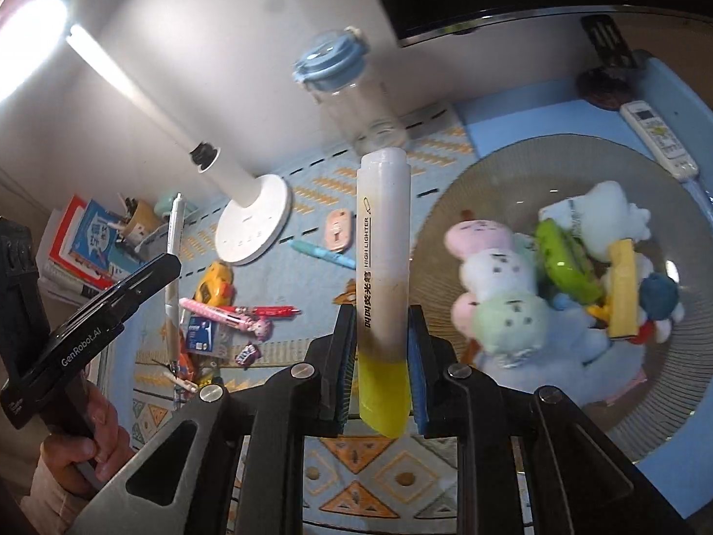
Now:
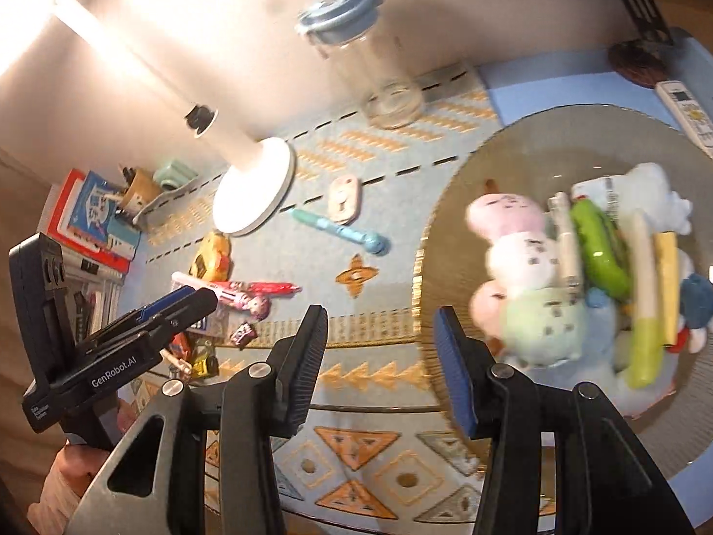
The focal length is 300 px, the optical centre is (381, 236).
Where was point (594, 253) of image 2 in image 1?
[557, 263]
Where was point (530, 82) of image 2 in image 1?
[503, 116]
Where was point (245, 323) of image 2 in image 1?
[249, 344]
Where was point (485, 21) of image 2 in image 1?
[461, 62]
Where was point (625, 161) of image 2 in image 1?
[587, 182]
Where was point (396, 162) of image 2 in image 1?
hidden
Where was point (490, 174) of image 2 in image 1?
[466, 203]
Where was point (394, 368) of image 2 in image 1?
hidden
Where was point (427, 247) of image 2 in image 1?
[412, 268]
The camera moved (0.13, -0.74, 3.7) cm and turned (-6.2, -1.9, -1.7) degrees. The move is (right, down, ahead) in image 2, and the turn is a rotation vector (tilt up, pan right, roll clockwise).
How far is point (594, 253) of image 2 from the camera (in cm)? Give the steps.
In image 1: (557, 263)
Lens distortion: too large to triangulate
Depth: about 14.8 cm
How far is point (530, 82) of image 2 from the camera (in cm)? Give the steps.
In image 1: (503, 116)
Lens distortion: too large to triangulate
Depth: about 29.1 cm
